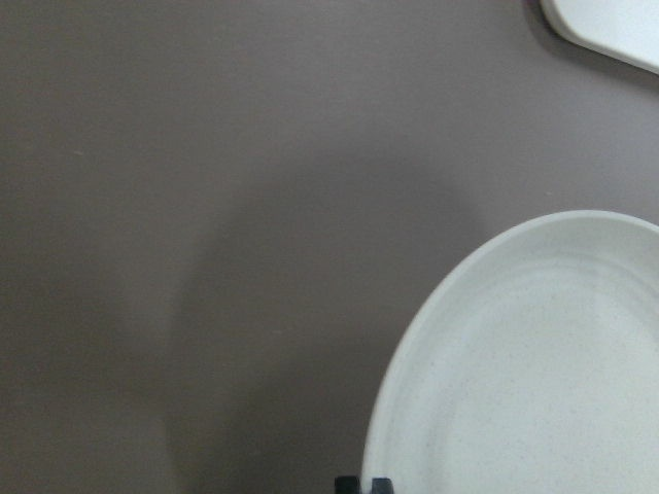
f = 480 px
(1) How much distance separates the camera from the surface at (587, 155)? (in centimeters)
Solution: Maybe 31.5 cm.
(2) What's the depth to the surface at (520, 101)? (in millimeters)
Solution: 289 mm, roughly.
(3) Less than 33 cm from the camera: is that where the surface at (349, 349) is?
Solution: yes
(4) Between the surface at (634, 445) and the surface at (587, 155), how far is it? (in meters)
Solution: The distance is about 0.185 m.
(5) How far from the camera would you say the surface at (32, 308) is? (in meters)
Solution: It's about 0.170 m away.
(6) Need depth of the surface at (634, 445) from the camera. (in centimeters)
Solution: The surface at (634, 445) sits about 21.2 cm away.
